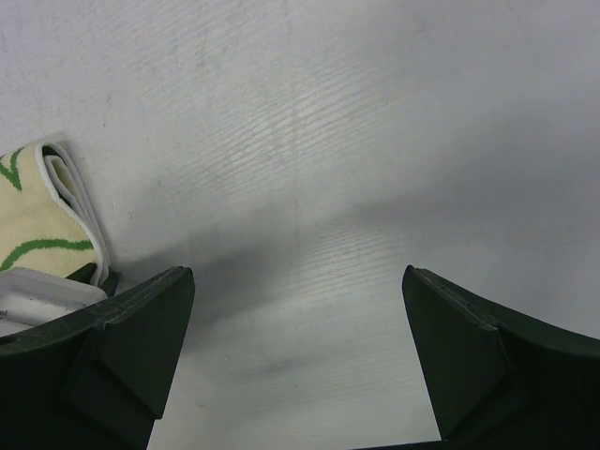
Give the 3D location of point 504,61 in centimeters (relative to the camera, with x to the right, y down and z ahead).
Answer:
(10.7, -8.4, 18.9)

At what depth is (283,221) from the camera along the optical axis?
24.4 cm

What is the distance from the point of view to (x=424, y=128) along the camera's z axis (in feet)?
0.680

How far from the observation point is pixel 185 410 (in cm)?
30.8

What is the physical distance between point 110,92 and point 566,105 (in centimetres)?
28.0

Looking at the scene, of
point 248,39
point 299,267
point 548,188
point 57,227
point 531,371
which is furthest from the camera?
point 57,227

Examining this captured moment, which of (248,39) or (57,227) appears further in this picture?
(57,227)

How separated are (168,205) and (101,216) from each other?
62 mm

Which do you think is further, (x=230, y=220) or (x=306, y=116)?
(x=230, y=220)

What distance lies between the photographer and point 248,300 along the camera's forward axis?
0.265m

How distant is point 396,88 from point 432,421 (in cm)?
21.8

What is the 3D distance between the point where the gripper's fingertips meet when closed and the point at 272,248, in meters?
0.102

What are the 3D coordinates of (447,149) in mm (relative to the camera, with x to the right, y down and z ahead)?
(84, -42, 207)

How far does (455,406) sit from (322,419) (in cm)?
19.7

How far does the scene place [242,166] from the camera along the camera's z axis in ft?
0.795

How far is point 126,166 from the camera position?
10.50 inches

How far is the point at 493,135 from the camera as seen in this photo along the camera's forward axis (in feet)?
0.653

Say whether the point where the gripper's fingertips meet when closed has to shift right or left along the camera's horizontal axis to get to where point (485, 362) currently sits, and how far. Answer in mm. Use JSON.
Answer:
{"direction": "right", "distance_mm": 46}

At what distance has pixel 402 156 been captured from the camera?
21.4 centimetres

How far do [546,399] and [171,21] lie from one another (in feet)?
0.862

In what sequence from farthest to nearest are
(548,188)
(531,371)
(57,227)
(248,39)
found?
(57,227), (248,39), (548,188), (531,371)

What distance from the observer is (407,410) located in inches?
9.91

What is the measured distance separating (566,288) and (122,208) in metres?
0.297

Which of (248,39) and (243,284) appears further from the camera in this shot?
(243,284)

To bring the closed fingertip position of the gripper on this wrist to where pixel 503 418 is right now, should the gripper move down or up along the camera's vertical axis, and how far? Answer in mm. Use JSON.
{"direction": "down", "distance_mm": 23}

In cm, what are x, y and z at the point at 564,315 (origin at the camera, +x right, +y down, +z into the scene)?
(15.4, 5.3, 21.0)

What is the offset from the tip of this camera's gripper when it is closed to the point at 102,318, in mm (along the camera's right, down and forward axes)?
(-45, 4, -60)
